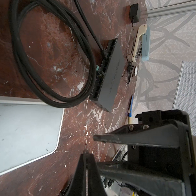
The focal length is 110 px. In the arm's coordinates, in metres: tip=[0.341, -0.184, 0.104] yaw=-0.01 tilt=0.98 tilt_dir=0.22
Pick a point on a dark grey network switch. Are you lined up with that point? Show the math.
Dark grey network switch: pixel (112, 75)
Where the gripper would land if lowered straight down: (36, 132)
Error right in the image ≈ 0.216 m
Error up in the image ≈ 0.048 m
Image right, in the arm's axes = (cos(yaw), sin(yaw)) = (cos(-0.01), sin(-0.01)) = (1.000, -0.010)
Image up, in the arm's axes = (-sin(yaw), cos(yaw)) = (0.010, 1.000)
Move = error right × image right + error up × image up = 0.216 × (1.000, -0.010) + 0.048 × (0.010, 1.000) = (0.216, 0.046) m
New position = tip + move = (0.341, -0.184) + (0.216, 0.046) = (0.557, -0.138) m
Distance to move = √(0.216² + 0.046²) = 0.221 m
Lined up (within 0.02 m)? 0.221 ≥ 0.02, so no
